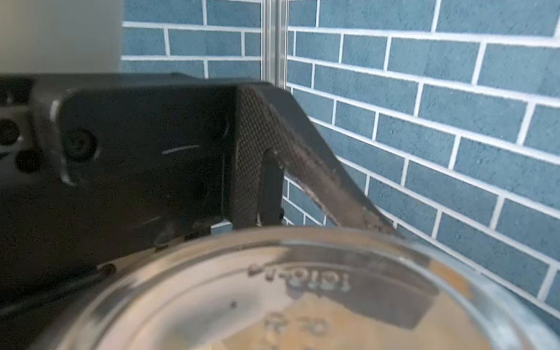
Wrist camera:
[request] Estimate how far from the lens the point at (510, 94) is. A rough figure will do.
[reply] approximately 36 cm
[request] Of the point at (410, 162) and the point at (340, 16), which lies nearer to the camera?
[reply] the point at (410, 162)
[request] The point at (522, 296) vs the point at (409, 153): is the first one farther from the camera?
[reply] no
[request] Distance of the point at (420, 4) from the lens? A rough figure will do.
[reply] approximately 44 cm
